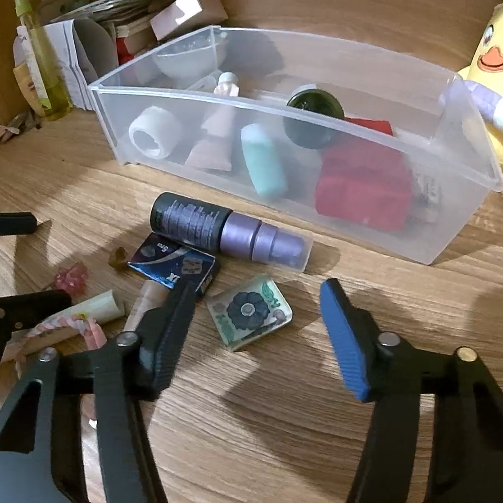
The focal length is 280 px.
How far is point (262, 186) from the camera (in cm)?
16.4
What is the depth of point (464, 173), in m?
0.089
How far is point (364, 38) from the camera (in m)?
0.266
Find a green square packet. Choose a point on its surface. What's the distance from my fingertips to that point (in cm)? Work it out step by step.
Where the fingertips would meet: at (256, 294), depth ≈ 12.9 cm
Green square packet: at (246, 312), depth ≈ 12.2 cm
Ahead = object depth − fingertip depth = 12.2 − 12.9 = -0.7 cm
Right of the fingertips ≈ -0.5 cm
Down from the fingertips ≈ 0.7 cm
Total distance = √(ahead² + right² + down²) = √((-0.7)² + (-0.5)² + 0.7²) = 1.1 cm
